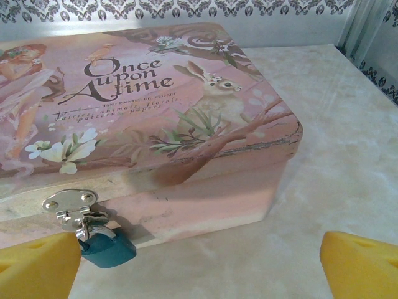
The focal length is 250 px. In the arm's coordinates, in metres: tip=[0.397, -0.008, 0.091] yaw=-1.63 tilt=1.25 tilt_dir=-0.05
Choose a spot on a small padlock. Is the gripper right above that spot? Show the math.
Small padlock: pixel (107, 248)
Going straight down, the gripper lands at: (200, 244)
Error right in the picture ≈ -0.052 m
Error up in the picture ≈ 0.018 m
Picture right, in the arm's axes = (cos(yaw), sin(yaw)) = (cos(-1.63), sin(-1.63)) = (-0.059, -0.998)
Picture up, in the arm's axes = (-sin(yaw), cos(yaw)) = (0.998, -0.059)
Move = error right · picture right + error up · picture up = -0.052 · (-0.059, -0.998) + 0.018 · (0.998, -0.059) = (0.021, 0.051) m
Goal = tip + move = (0.397, -0.008) + (0.021, 0.051) = (0.418, 0.043) m
Distance to move = √(0.021² + 0.051²) = 0.055 m
Lined up (within 0.02 m)? 0.055 ≥ 0.02, so no
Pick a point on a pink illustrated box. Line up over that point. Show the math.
Pink illustrated box: pixel (155, 112)
Going straight down, the gripper lands at: (200, 244)
Error right in the picture ≈ -0.026 m
Error up in the picture ≈ 0.076 m
Picture right, in the arm's axes = (cos(yaw), sin(yaw)) = (cos(-1.63), sin(-1.63)) = (-0.059, -0.998)
Picture up, in the arm's axes = (-sin(yaw), cos(yaw)) = (0.998, -0.059)
Move = error right · picture right + error up · picture up = -0.026 · (-0.059, -0.998) + 0.076 · (0.998, -0.059) = (0.077, 0.021) m
Goal = tip + move = (0.397, -0.008) + (0.077, 0.021) = (0.474, 0.013) m
Distance to move = √(0.077² + 0.021²) = 0.080 m
Lined up already (within 0.02 m)? 0.080 ≥ 0.02, so no
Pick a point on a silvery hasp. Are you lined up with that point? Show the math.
Silvery hasp: pixel (70, 204)
Going straight down, the gripper lands at: (200, 244)
Error right in the picture ≈ -0.060 m
Error up in the picture ≈ 0.022 m
Picture right, in the arm's axes = (cos(yaw), sin(yaw)) = (cos(-1.63), sin(-1.63)) = (-0.059, -0.998)
Picture up, in the arm's axes = (-sin(yaw), cos(yaw)) = (0.998, -0.059)
Move = error right · picture right + error up · picture up = -0.060 · (-0.059, -0.998) + 0.022 · (0.998, -0.059) = (0.025, 0.059) m
Goal = tip + move = (0.397, -0.008) + (0.025, 0.059) = (0.422, 0.051) m
Distance to move = √(0.025² + 0.059²) = 0.064 m
Lined up (within 0.02 m)? 0.064 ≥ 0.02, so no
